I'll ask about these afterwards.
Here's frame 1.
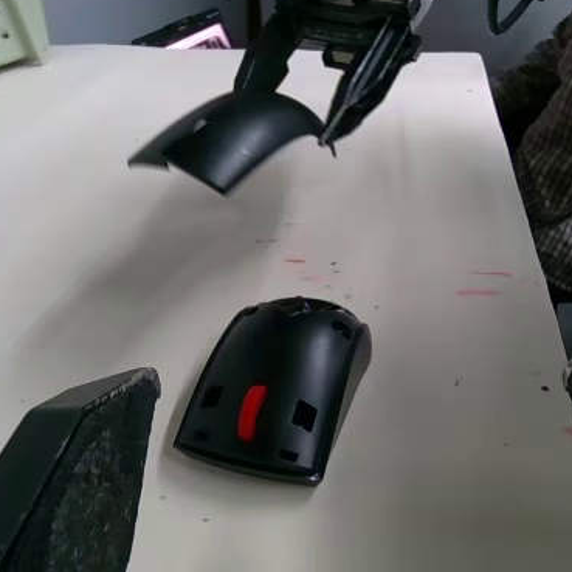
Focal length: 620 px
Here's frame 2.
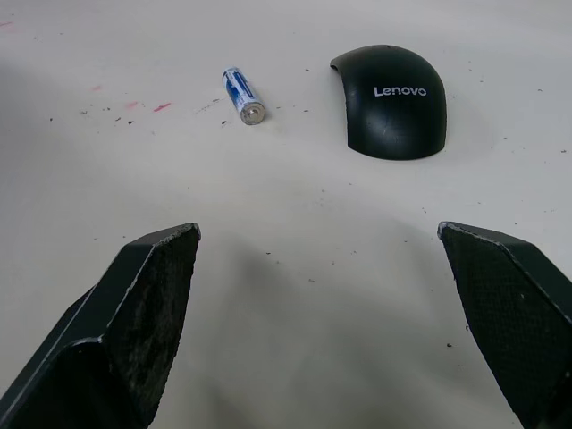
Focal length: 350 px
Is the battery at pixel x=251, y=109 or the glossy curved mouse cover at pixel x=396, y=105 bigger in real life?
The glossy curved mouse cover.

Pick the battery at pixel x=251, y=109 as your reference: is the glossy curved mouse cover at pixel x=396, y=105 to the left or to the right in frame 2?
Right.

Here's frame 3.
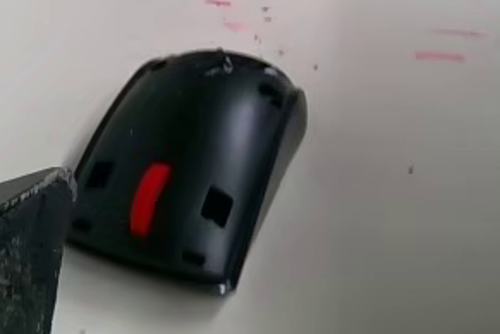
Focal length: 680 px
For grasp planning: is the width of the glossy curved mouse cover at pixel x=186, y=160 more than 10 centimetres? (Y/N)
N.

